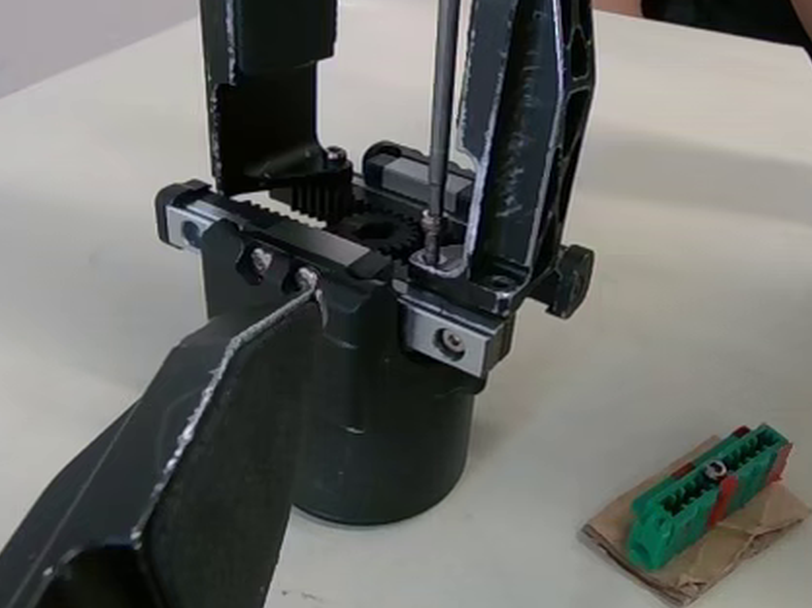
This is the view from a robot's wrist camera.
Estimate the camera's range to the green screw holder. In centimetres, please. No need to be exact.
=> Roughly 17 cm.
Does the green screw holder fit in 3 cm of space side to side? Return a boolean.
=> True
